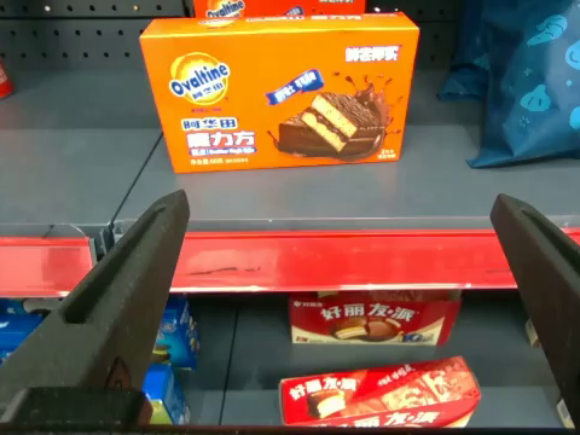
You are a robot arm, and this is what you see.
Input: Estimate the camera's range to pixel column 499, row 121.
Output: Its depth is about 29.4cm.
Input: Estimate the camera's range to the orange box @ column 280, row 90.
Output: Its depth is about 27.4cm.
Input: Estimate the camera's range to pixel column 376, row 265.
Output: Its depth is about 26.0cm.
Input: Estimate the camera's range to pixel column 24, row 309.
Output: Its depth is about 57.6cm.
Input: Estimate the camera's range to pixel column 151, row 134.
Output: Its depth is about 36.7cm.
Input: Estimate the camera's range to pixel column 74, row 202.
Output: Its depth is about 29.0cm.
